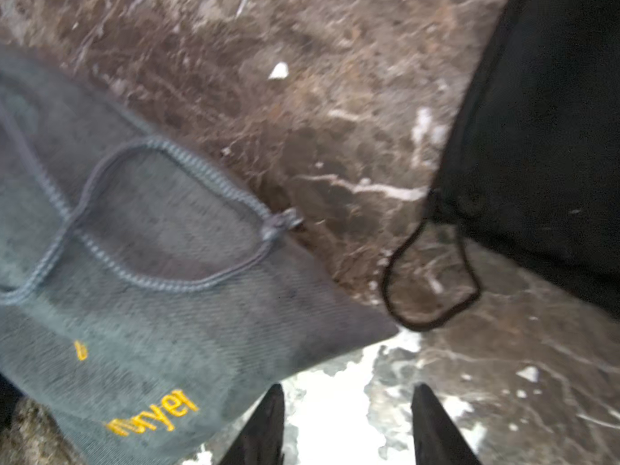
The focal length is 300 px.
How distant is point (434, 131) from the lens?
0.142 metres

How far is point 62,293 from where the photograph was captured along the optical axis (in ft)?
0.325

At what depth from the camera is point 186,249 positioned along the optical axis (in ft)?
0.346

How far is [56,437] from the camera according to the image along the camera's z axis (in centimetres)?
21.8

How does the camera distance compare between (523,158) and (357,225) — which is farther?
(357,225)

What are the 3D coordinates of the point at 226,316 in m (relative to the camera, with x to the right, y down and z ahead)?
(-0.026, 0.025, 0.101)

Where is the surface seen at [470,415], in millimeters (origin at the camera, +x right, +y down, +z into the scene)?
(76, 80, 134)

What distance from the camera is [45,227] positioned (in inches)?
3.89

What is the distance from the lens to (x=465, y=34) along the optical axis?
138 millimetres

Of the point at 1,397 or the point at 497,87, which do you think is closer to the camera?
the point at 497,87

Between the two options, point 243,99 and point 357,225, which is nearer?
point 357,225

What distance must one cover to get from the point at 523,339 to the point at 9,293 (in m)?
0.187

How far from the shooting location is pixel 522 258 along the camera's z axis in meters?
0.122

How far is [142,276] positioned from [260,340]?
41mm

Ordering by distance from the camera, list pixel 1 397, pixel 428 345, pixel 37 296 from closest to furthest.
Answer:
1. pixel 37 296
2. pixel 428 345
3. pixel 1 397

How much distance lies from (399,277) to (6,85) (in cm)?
16.2

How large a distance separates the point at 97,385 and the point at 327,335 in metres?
0.090

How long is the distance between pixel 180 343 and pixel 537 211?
14.1 centimetres

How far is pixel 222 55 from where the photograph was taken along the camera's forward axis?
0.603 ft

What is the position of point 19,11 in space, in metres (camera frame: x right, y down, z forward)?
(-0.206, -0.148, 0.241)

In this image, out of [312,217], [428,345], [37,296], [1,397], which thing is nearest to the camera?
[37,296]

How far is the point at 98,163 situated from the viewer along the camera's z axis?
107 millimetres

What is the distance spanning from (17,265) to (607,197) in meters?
0.206
